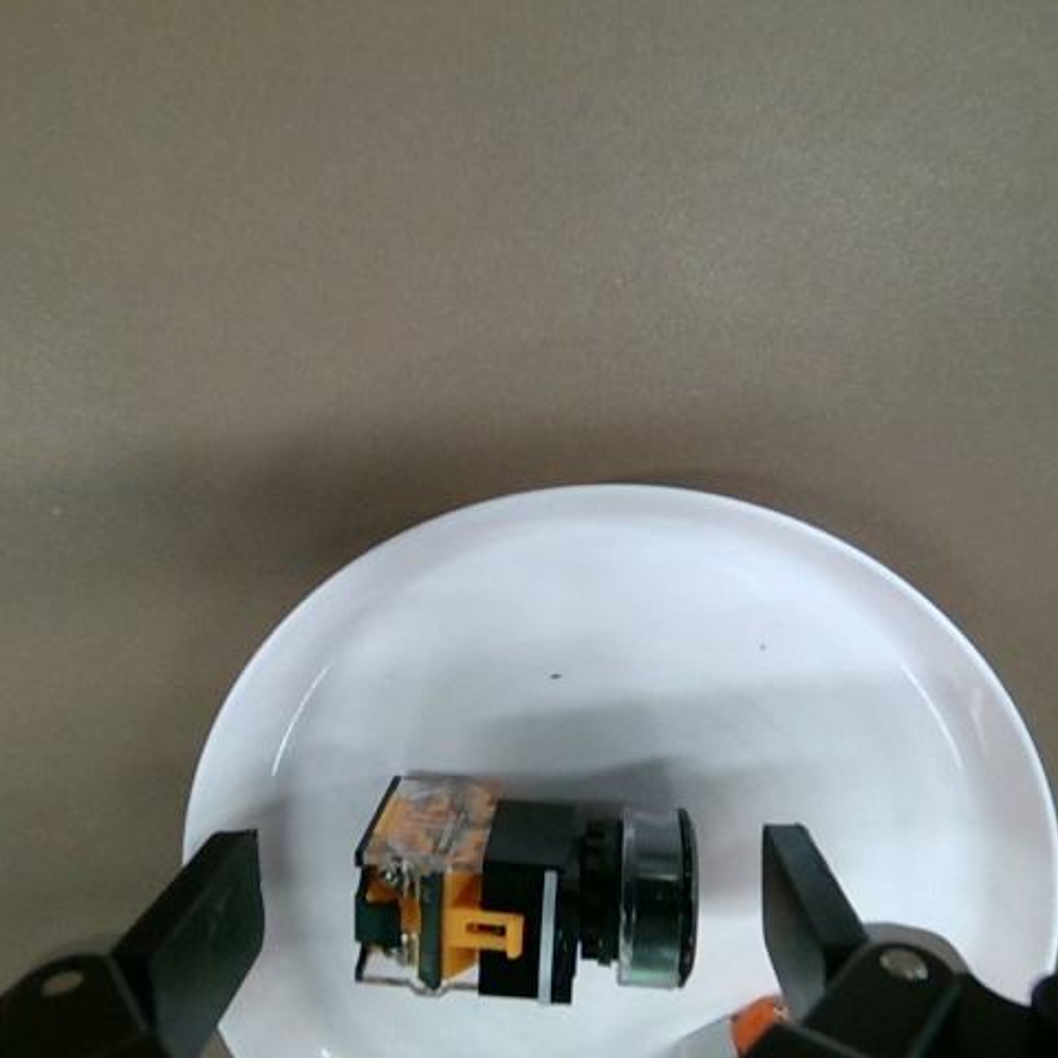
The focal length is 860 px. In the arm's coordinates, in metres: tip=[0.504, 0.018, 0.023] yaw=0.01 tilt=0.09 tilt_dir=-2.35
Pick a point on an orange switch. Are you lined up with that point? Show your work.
Orange switch: at (519, 893)
Spot straight below the gripper: (522, 787)
Error right in the picture ≈ 0.001 m
Error up in the picture ≈ -0.012 m
Picture right, in the arm's axes = (cos(yaw), sin(yaw)) = (cos(0.01), sin(0.01)) = (1.000, 0.010)
Picture up, in the arm's axes = (-sin(yaw), cos(yaw)) = (-0.010, 1.000)
Move = error right · picture right + error up · picture up = 0.001 · (1.000, 0.010) + (-0.012) · (-0.010, 1.000) = (0.001, -0.012) m
Target = tip + move = (0.504, 0.018) + (0.001, -0.012) = (0.505, 0.006) m
Length of the move = √(0.001² + (-0.012)²) = 0.012 m
Lined up (within 0.02 m)? 0.012 < 0.02, so yes
